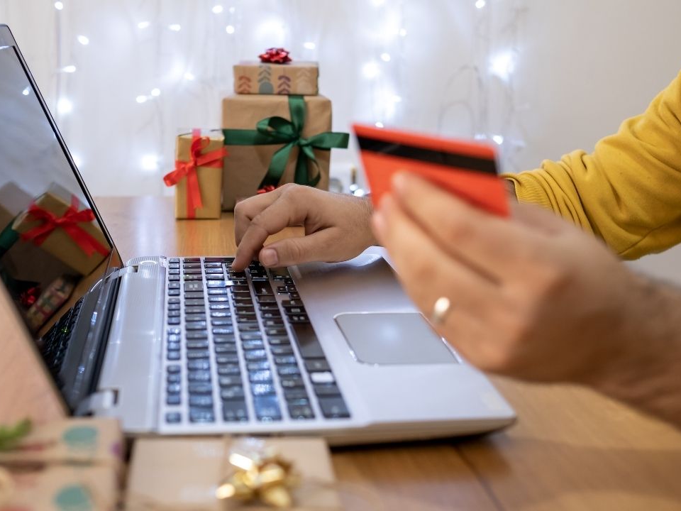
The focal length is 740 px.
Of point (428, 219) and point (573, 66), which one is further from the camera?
point (573, 66)

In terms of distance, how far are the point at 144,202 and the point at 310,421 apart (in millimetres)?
886

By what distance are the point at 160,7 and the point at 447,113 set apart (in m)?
0.80

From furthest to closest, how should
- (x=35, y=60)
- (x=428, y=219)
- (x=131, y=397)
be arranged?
(x=35, y=60) > (x=131, y=397) > (x=428, y=219)

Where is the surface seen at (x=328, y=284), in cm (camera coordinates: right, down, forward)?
(-1, 3, 82)

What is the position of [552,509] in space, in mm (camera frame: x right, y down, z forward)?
(132, 159, 470)

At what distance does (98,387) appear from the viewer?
0.54m

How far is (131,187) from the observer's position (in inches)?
76.6

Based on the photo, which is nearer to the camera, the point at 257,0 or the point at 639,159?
the point at 639,159

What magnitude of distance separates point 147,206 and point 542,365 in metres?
0.96

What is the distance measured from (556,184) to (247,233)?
0.46 metres

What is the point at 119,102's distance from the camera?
6.10 ft

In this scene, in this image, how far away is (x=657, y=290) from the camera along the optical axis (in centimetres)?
47

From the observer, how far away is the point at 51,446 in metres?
0.43

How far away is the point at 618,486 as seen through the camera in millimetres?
495

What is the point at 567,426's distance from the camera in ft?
1.89

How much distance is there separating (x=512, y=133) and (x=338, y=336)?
156cm

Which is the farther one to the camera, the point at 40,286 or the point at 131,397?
the point at 40,286

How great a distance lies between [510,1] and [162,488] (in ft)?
5.99

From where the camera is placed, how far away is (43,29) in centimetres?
175

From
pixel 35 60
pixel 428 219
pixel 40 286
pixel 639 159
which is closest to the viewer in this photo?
pixel 428 219

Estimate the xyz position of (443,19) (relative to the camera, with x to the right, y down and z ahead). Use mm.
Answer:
(271, -621, 1967)

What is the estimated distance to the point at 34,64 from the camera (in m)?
1.77
